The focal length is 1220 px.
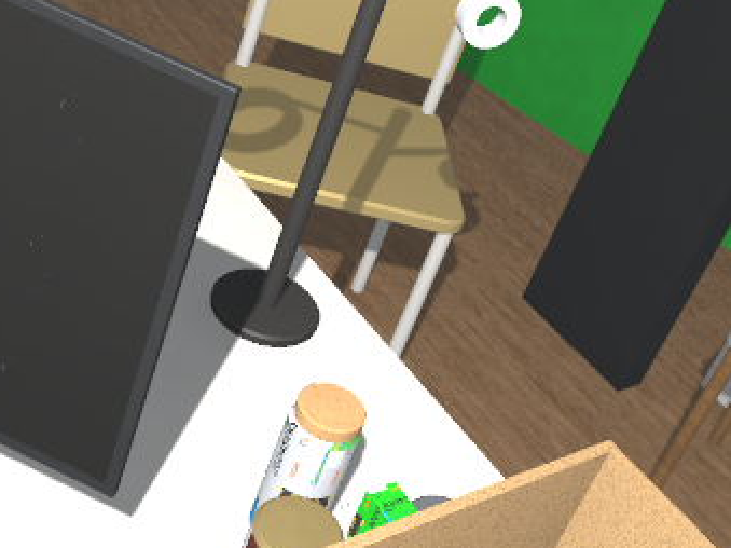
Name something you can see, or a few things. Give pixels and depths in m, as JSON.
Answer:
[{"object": "jar", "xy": [313, 445], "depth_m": 1.004}]

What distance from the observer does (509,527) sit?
3.362 ft

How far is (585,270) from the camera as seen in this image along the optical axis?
269.3 centimetres

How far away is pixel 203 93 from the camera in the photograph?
723mm

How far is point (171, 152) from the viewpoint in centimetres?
75.0

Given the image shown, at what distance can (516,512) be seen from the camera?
3.322 feet

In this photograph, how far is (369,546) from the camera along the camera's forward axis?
88.5 cm

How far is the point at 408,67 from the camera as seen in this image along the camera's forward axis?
2362 mm
